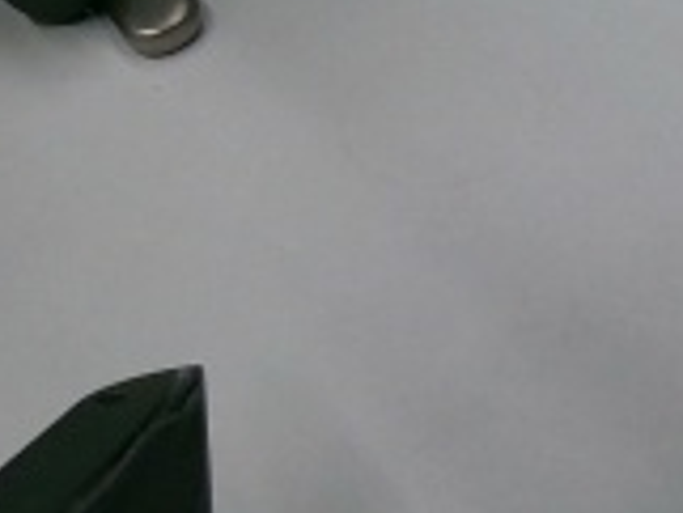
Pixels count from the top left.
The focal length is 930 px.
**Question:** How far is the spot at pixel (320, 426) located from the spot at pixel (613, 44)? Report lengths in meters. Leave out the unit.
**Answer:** 0.099

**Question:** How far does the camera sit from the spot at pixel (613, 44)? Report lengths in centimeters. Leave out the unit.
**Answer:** 18.2

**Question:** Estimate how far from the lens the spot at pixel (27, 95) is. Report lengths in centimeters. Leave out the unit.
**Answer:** 20.5

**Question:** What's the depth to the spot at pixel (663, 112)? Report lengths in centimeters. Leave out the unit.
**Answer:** 16.7

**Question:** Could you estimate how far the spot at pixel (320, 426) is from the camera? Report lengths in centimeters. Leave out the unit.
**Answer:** 13.7

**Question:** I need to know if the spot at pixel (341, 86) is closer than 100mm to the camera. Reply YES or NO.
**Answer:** NO.

